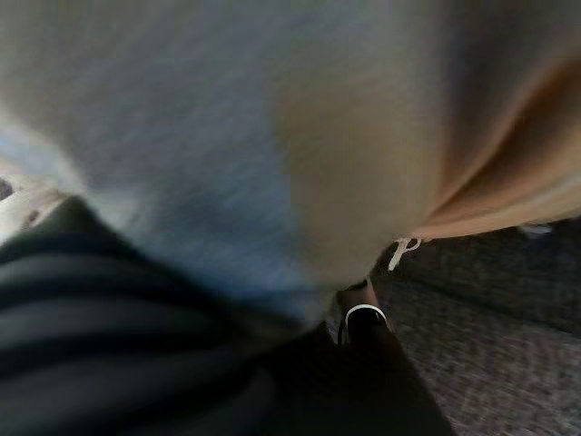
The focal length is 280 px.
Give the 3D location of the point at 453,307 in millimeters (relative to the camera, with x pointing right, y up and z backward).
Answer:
(200, -116, -320)

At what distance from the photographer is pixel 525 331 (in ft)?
0.923

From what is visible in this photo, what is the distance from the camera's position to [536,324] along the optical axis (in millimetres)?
276

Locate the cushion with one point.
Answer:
[226,135]

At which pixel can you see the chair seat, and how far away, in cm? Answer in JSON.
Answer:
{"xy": [508, 318], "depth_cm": 28.9}

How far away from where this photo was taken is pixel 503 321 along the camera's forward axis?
292mm

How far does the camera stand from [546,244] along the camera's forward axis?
268 millimetres

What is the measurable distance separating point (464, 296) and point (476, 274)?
0.027 m

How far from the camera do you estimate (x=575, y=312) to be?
0.847ft

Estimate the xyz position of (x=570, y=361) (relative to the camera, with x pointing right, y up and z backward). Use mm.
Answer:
(269, -144, -260)

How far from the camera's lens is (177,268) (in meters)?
0.061

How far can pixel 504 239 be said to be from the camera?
289 mm

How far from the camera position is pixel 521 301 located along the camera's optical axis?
0.928 feet
